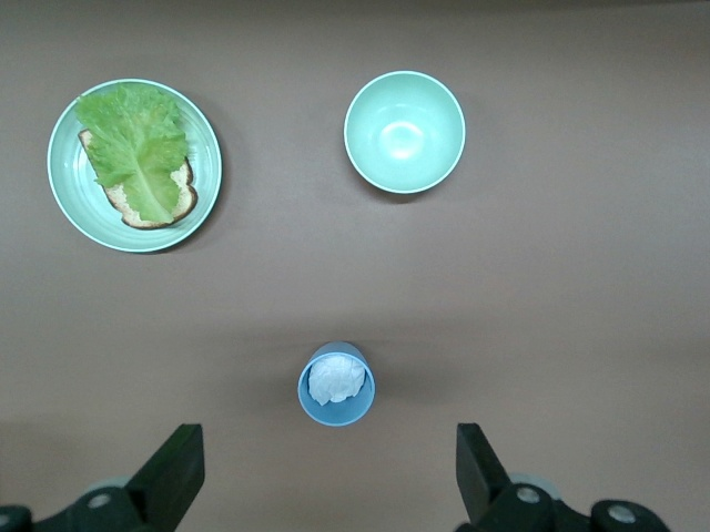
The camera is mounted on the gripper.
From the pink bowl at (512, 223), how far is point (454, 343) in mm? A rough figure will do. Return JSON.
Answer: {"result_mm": null}
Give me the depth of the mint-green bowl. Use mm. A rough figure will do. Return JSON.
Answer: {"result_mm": 515}
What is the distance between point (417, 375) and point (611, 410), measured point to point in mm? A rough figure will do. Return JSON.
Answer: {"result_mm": 261}
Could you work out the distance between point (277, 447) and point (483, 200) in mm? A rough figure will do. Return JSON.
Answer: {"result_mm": 406}
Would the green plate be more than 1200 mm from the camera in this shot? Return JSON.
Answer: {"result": false}
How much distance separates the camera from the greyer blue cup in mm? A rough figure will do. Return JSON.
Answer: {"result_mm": 479}
